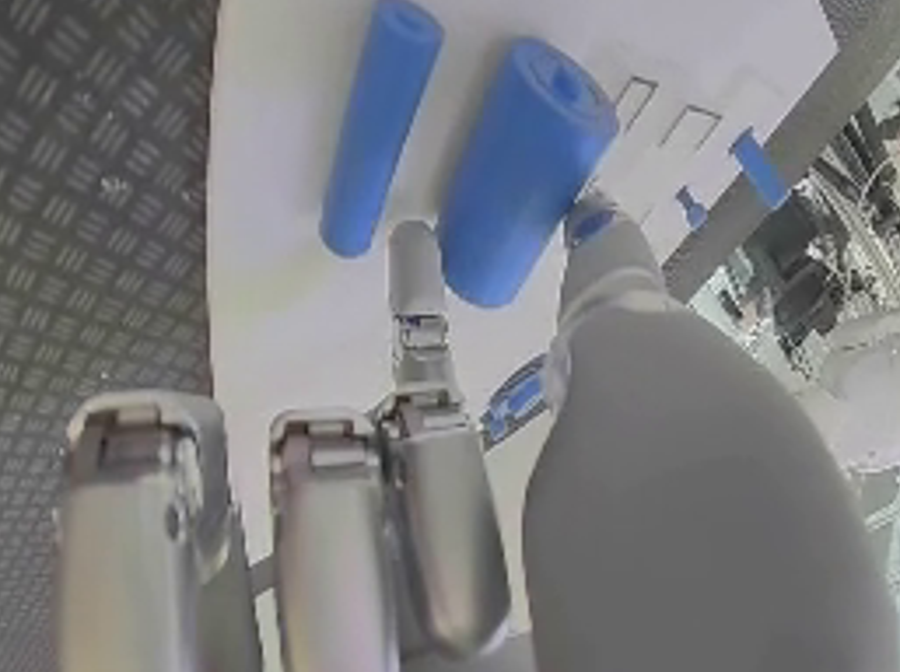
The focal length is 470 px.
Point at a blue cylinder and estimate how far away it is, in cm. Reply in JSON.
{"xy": [400, 43], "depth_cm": 7.8}
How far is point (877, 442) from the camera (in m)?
0.320
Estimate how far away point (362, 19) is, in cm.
8.3
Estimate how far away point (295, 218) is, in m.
0.112
